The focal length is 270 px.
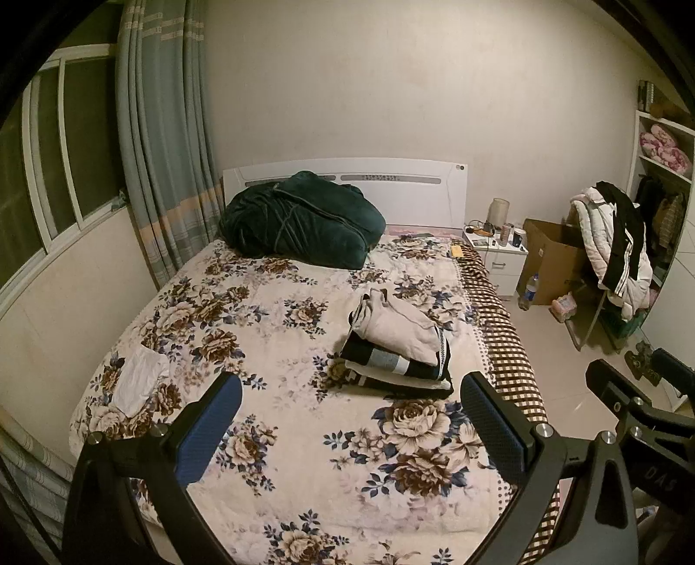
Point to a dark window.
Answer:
[52,142]

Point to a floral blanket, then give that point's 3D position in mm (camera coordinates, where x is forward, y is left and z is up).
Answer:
(304,456), at (642, 123, -470)

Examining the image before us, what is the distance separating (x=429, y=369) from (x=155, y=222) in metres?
1.745

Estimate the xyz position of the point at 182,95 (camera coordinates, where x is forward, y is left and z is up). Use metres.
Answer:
(1.255, 1.217, 1.445)

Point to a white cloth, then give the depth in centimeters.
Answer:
[138, 382], 77.0 centimeters

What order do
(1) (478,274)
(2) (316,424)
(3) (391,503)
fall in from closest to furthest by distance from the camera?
(3) (391,503), (2) (316,424), (1) (478,274)

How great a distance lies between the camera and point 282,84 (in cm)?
152.0

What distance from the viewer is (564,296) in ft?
5.751

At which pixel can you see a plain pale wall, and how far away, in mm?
(390, 86), 1477 mm

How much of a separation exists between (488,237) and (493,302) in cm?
91.6

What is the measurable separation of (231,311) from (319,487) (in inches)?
33.99

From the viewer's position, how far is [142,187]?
1.172 m

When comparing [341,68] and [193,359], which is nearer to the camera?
[193,359]

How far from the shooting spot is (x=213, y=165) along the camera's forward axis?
6.259ft

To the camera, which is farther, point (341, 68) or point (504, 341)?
point (341, 68)

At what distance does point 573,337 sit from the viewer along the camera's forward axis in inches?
60.52

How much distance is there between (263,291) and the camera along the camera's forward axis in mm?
1274

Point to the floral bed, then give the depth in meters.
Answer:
(282, 434), 0.697 meters

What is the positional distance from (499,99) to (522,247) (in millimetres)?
1204

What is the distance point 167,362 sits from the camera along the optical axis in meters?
0.876

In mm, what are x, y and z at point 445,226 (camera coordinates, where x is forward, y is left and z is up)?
(1970, -783, 517)

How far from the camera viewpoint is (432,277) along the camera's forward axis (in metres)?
1.365

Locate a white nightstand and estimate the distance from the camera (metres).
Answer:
(500, 264), 1.802 metres
